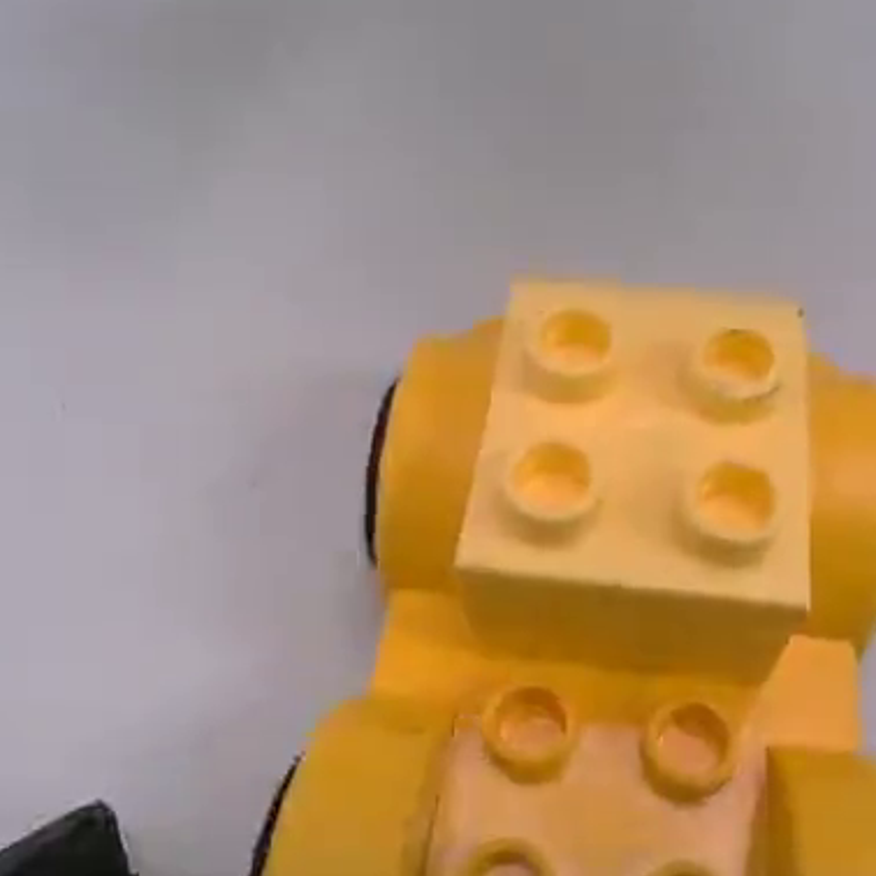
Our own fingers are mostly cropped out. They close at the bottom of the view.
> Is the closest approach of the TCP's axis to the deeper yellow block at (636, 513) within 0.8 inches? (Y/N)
N.
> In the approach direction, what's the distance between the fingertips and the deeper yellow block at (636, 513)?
5 millimeters.
